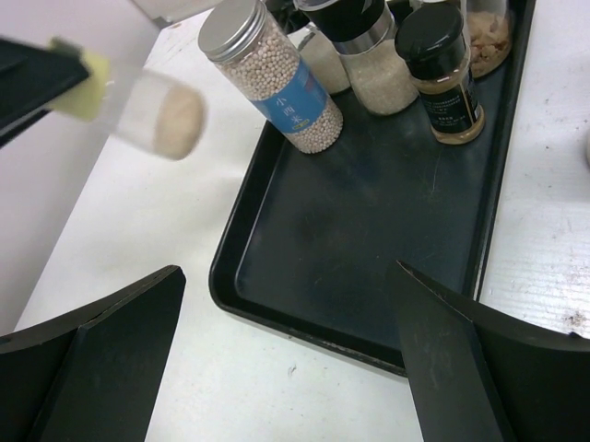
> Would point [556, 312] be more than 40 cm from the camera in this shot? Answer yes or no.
no
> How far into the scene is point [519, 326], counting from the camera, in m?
around 0.080 m
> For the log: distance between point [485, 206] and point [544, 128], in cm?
around 7.4 cm
